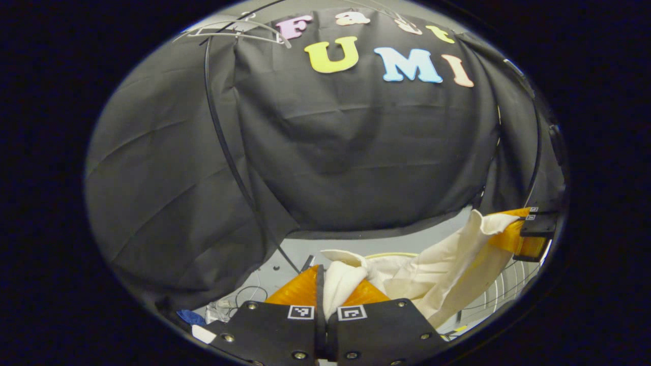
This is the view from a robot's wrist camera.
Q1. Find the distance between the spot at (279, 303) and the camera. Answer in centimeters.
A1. about 7.0 cm

